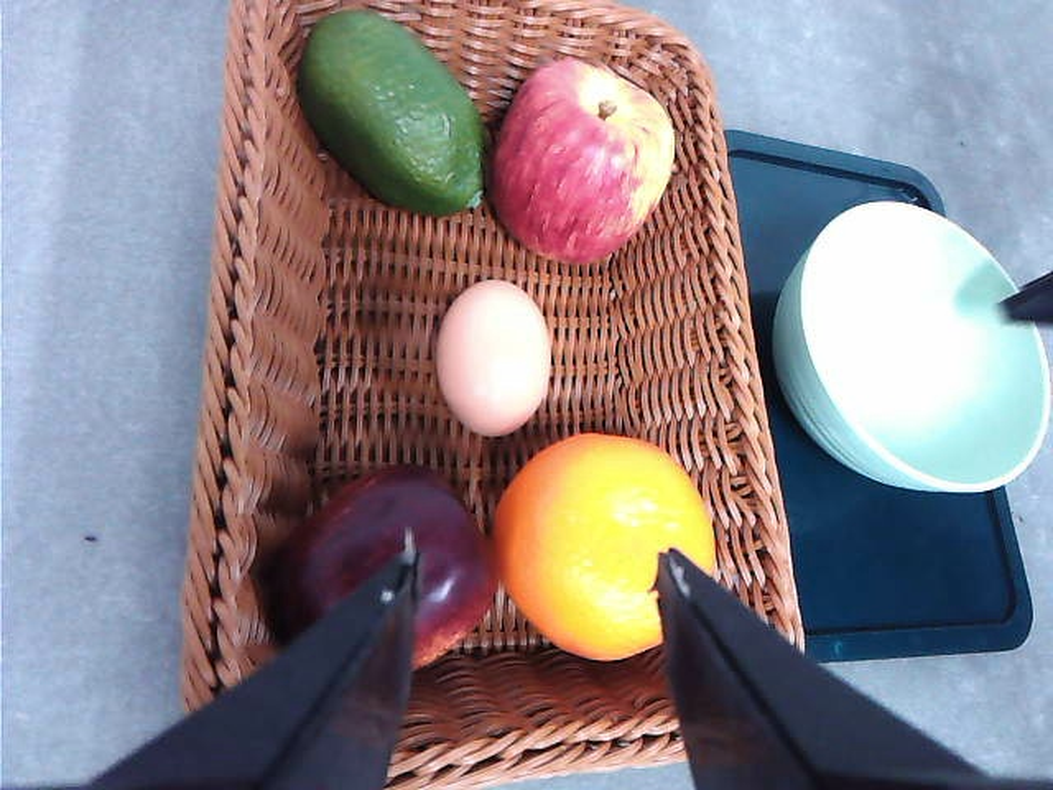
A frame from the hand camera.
Operator: Which side of the apple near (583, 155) is the midpoint between the green avocado and the apple, right or left?
A: right
B: left
Robot: B: left
Operator: Which way would a fan aimed from the green avocado at the apple push the air, right or left as seen by the camera?
A: right
B: left
Robot: A: right
Operator: If you pull the brown woven basket near (334, 283) toward the centre of the photo, on which side of it are you, left or right?
A: left
B: right
Robot: B: right
Operator: Which way should the wrist camera pan, left or right, to push the brown woven basket near (334, 283) out of the image soonest?
A: left
B: right
Robot: B: right
